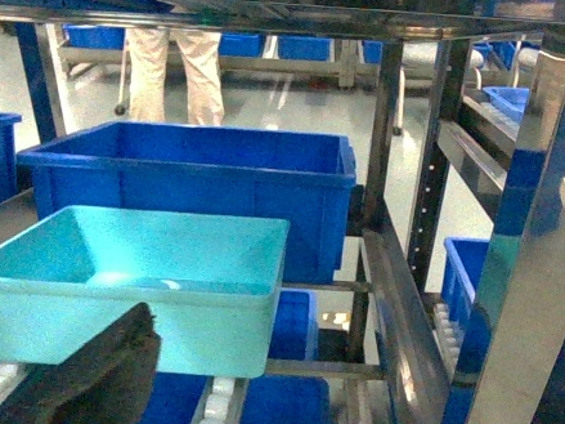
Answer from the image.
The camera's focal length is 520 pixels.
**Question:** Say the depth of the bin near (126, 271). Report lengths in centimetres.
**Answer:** approximately 76.5 cm

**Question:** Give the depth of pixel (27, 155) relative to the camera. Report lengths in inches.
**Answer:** approximately 29.3 in

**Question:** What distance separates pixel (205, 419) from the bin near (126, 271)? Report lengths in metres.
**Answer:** approximately 0.321 m

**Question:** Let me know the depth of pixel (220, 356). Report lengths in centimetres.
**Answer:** approximately 54.1 cm

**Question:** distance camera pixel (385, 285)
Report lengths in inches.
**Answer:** approximately 28.6 in

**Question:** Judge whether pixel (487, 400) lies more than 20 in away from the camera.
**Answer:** no

